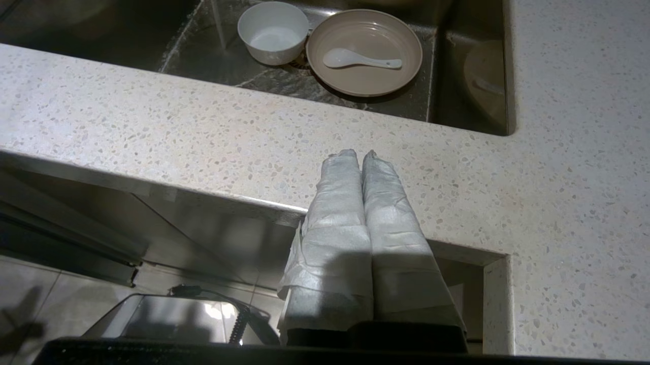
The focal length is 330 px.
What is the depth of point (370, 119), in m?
0.233
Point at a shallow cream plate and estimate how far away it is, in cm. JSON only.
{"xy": [368, 32], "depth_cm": 55.9}
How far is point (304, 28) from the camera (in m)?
0.534
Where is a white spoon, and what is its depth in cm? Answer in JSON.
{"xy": [339, 57], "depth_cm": 53.1}
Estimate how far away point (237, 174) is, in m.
0.200
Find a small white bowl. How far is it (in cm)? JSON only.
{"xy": [274, 23], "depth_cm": 55.5}
